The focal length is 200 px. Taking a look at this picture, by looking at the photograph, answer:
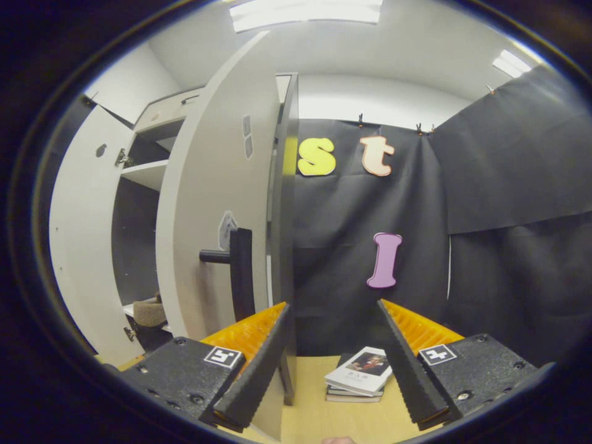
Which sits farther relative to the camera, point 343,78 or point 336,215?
point 343,78

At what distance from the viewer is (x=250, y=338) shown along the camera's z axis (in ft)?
0.31

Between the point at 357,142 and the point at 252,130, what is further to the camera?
the point at 357,142

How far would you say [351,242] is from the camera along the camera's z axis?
84.5 cm

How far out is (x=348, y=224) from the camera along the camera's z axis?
850mm

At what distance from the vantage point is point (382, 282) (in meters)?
0.79

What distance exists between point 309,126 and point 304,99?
35.0 centimetres

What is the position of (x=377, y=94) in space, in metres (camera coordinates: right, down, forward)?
(0.570, -1.130, 1.125)

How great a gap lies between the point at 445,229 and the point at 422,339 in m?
0.96

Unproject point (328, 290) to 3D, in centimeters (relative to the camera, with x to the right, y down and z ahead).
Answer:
(13.7, 33.9, 81.3)

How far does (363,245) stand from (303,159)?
0.56m

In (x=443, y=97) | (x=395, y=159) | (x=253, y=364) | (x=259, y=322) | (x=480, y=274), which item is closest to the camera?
(x=253, y=364)

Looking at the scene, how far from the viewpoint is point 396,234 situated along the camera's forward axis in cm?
82.4

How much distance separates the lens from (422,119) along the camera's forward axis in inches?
40.19

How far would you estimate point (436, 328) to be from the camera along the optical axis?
0.249 feet

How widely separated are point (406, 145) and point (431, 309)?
102.6cm

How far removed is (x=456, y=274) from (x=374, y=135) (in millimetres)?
967

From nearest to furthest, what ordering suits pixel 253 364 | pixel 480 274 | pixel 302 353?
pixel 253 364 < pixel 480 274 < pixel 302 353

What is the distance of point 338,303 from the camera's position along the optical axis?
2.617ft

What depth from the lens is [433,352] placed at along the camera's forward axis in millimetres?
53

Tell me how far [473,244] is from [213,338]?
956 millimetres

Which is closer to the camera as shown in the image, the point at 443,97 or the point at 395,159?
the point at 395,159

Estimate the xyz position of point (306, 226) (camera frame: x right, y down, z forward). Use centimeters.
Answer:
(4.4, 2.0, 86.6)
